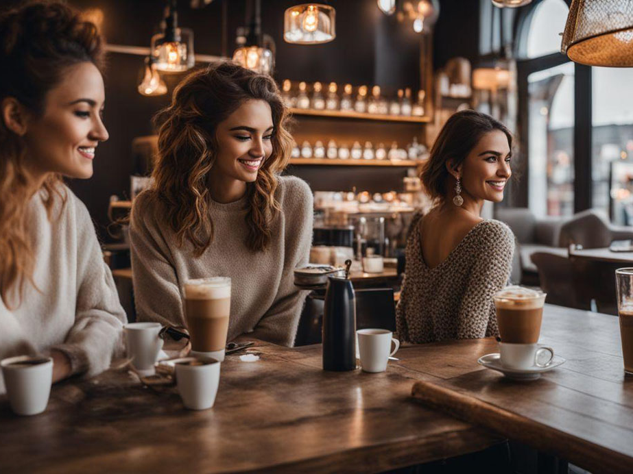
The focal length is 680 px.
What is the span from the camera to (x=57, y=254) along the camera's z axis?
1.61 meters

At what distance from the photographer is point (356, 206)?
24.3 feet

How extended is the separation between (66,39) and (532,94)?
8.14 meters

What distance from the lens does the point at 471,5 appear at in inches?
347

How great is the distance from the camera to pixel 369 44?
28.5 ft

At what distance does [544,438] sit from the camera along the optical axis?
1.20 m

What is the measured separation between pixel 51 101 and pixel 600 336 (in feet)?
5.33

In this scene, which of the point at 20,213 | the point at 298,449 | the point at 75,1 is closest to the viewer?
the point at 298,449

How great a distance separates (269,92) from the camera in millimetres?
2347

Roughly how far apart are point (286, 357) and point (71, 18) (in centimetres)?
97

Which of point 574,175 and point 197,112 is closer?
point 197,112

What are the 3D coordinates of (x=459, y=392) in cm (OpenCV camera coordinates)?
(30, 32, 141)

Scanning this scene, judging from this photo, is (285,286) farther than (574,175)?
No

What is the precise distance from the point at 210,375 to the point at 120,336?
478 millimetres

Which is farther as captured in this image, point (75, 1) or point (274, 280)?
point (75, 1)

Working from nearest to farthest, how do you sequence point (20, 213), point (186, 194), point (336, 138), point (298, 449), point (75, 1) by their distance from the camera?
point (298, 449) → point (20, 213) → point (186, 194) → point (75, 1) → point (336, 138)

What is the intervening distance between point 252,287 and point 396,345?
75 centimetres

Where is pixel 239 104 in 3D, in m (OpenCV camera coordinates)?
(-0.26, -0.44, 2.26)

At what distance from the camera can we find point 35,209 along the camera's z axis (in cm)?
159

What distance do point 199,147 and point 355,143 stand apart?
20.2 feet

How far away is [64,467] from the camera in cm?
104

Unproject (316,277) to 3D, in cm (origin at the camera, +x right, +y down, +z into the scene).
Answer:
(0, 13, 215)

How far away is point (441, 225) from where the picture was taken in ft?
7.85
